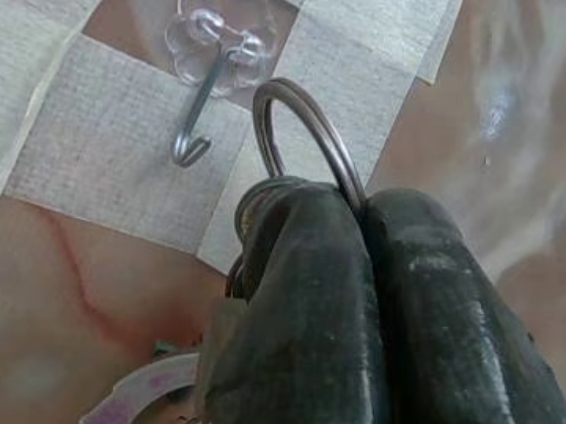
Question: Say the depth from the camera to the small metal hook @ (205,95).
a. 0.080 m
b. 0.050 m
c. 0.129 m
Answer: c. 0.129 m

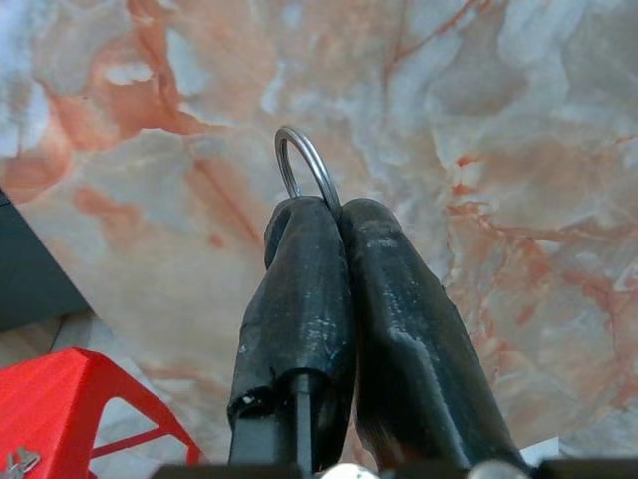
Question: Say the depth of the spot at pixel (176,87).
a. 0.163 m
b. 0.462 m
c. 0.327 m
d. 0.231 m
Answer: d. 0.231 m

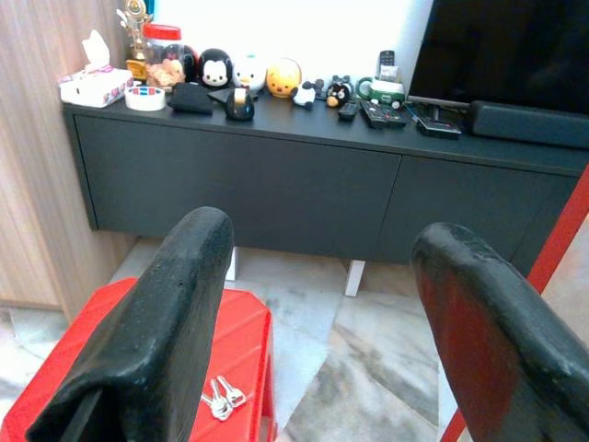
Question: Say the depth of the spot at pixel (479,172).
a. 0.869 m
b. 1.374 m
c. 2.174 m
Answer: a. 0.869 m

